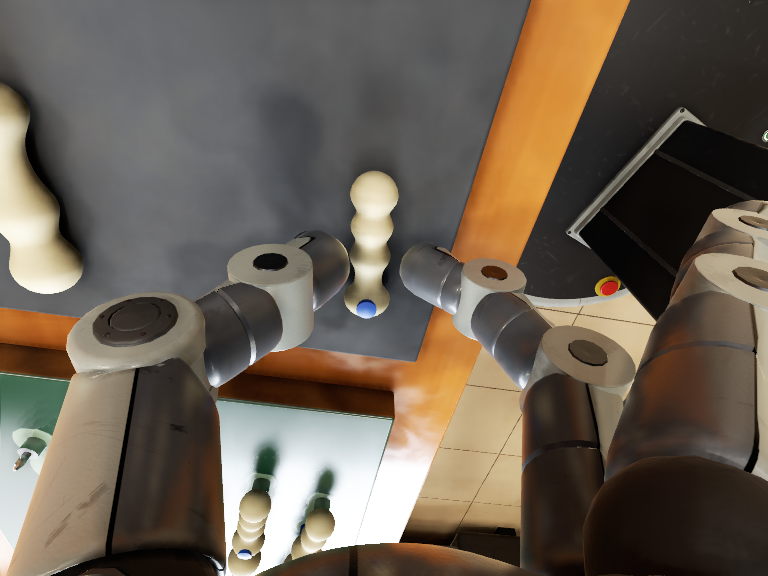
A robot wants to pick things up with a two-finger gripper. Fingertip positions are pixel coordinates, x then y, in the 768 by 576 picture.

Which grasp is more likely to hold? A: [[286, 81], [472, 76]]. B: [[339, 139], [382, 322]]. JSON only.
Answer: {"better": "B", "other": "misses"}

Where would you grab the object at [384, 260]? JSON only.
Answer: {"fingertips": [[323, 237], [418, 245]]}

